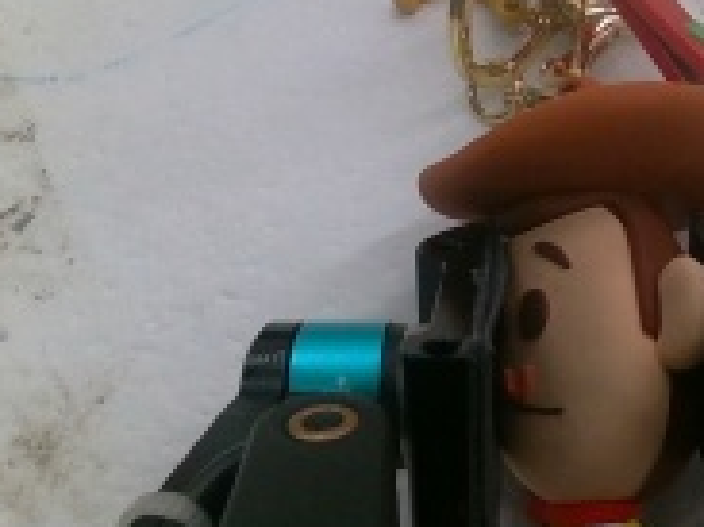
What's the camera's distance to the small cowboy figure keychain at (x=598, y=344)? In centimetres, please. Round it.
It's roughly 8 centimetres from the lens.
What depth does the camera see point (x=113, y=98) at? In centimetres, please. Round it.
Around 15 centimetres.
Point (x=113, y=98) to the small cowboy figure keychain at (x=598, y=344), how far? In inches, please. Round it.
Roughly 4 inches.
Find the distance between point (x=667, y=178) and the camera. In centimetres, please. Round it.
9 centimetres or so.
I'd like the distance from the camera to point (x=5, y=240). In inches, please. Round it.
6 inches, roughly.
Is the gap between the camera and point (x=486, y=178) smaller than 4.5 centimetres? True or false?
false
